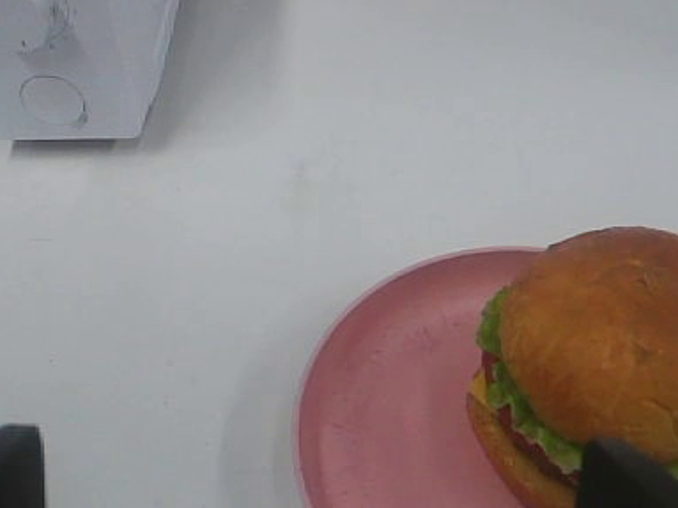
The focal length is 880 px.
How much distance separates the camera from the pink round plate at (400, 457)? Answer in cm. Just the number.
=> 38.5
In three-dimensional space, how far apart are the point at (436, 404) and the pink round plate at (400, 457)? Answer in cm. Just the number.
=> 3.2
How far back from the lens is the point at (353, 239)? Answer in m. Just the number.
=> 0.485
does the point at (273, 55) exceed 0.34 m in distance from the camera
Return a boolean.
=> true
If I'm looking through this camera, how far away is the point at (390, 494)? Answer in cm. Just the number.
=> 37.4
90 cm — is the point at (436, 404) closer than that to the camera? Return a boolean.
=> true
